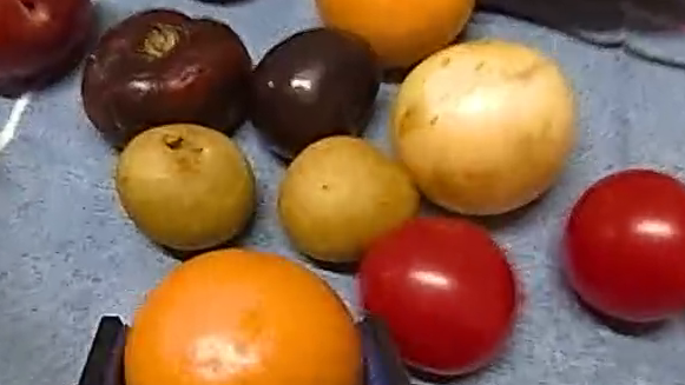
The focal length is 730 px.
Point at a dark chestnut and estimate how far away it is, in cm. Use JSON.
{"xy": [155, 68], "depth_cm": 16.3}
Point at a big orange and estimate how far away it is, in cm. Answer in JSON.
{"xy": [241, 350], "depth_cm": 10.3}
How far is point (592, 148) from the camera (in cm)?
15.6
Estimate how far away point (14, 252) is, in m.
0.158
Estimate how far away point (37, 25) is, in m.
0.177
